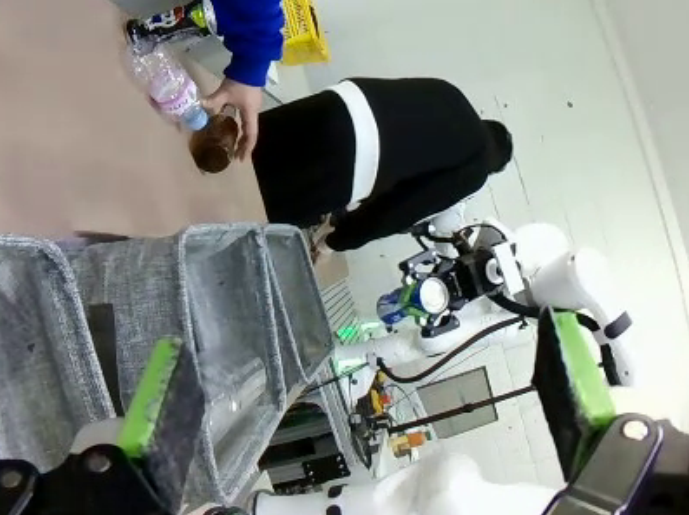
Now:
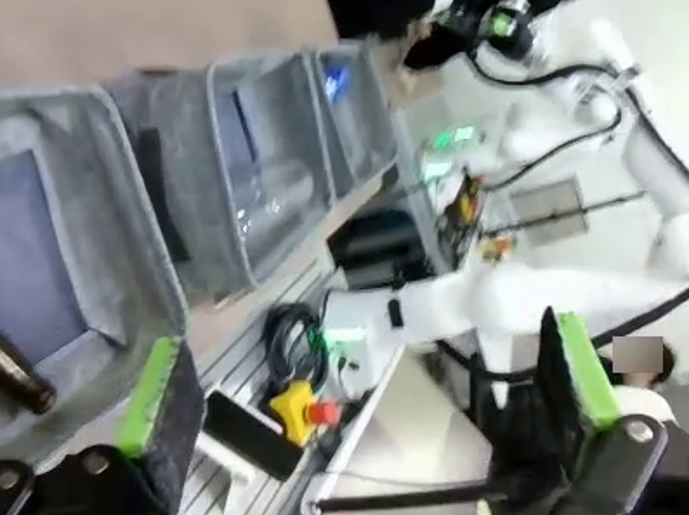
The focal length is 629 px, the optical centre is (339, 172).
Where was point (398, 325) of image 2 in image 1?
out of view
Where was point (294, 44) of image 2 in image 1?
[229, 223]
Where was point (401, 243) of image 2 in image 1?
[307, 439]
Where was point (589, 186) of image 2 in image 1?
[497, 375]
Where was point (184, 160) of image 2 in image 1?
[145, 344]
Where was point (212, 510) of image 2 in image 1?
out of view
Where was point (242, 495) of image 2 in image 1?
out of view
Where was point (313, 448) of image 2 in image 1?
out of view
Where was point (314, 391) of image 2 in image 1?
out of view
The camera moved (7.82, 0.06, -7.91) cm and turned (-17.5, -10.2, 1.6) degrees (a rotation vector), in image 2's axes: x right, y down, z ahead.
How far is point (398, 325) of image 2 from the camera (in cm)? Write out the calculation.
Match in image 1: out of view, so can't triangulate
Depth by eye ≈ 109.0 cm
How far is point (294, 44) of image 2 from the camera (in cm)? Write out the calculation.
Match in image 1: (229, 223)
Lens distortion: small
Without the rotation = (229, 223) rotated by (17.5, 10.2, -1.6) degrees = (341, 30)
Shift in x = 341 - 294 = 47 px
Pixels from centre = 341 - 339 = 2 px
Depth = (focal length · move right - pixels from centre · move ahead) / shift = (629 · 7.82 - 2 · (-7.91)) / 47 = (4918.78 - (-15.82)) / 47 = 4934.6 / 47 = 105.0 cm
